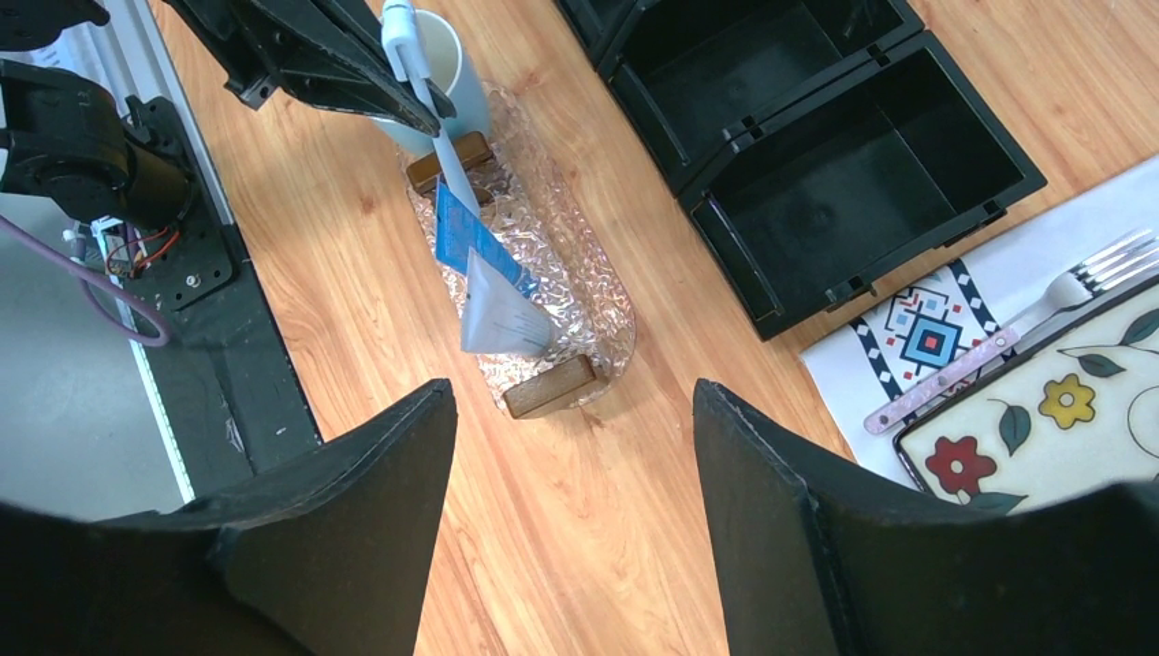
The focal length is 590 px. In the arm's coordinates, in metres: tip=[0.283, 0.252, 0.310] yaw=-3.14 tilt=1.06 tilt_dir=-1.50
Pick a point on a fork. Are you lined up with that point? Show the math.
Fork: pixel (1094, 267)
Where the gripper would land if lowered straight down: (620, 418)
Error right in the image: about 0.320 m
Error up in the image: about 0.096 m
Image right, in the arm's axes = (cos(yaw), sin(yaw)) = (cos(-3.14), sin(-3.14)) = (-1.000, -0.002)
Image up, in the arm's axes = (-sin(yaw), cos(yaw)) = (0.002, -1.000)
Move = error right * image right + error up * image up = 0.320 * (-1.000, -0.002) + 0.096 * (0.002, -1.000) = (-0.320, -0.097) m
Goal = tip + move = (0.283, 0.252) + (-0.320, -0.097) = (-0.037, 0.155) m
Length of the move = sqrt((-0.320)^2 + (-0.097)^2) = 0.334 m
Lined up (within 0.02 m)? 0.334 >= 0.02, so no
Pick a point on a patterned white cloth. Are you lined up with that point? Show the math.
Patterned white cloth: pixel (930, 328)
Where the gripper would land if lowered straight down: (620, 418)
Error right in the image: about 0.217 m
Error up in the image: about 0.060 m
Image right, in the arm's axes = (cos(yaw), sin(yaw)) = (cos(-3.14), sin(-3.14)) = (-1.000, -0.002)
Image up, in the arm's axes = (-sin(yaw), cos(yaw)) = (0.002, -1.000)
Move = error right * image right + error up * image up = 0.217 * (-1.000, -0.002) + 0.060 * (0.002, -1.000) = (-0.217, -0.060) m
Goal = tip + move = (0.283, 0.252) + (-0.217, -0.060) = (0.066, 0.192) m
Length of the move = sqrt((-0.217)^2 + (-0.060)^2) = 0.225 m
Lined up (within 0.02 m)? 0.225 >= 0.02, so no
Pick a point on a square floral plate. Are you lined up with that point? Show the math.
Square floral plate: pixel (1054, 424)
Where the gripper would land if lowered straight down: (620, 418)
Error right in the image: about 0.282 m
Error up in the image: about -0.006 m
Image right, in the arm's axes = (cos(yaw), sin(yaw)) = (cos(-3.14), sin(-3.14)) = (-1.000, -0.002)
Image up, in the arm's axes = (-sin(yaw), cos(yaw)) = (0.002, -1.000)
Move = error right * image right + error up * image up = 0.282 * (-1.000, -0.002) + (-0.006) * (0.002, -1.000) = (-0.282, 0.005) m
Goal = tip + move = (0.283, 0.252) + (-0.282, 0.005) = (0.001, 0.257) m
Length of the move = sqrt((-0.282)^2 + 0.005^2) = 0.282 m
Lined up (within 0.02 m)? 0.282 >= 0.02, so no
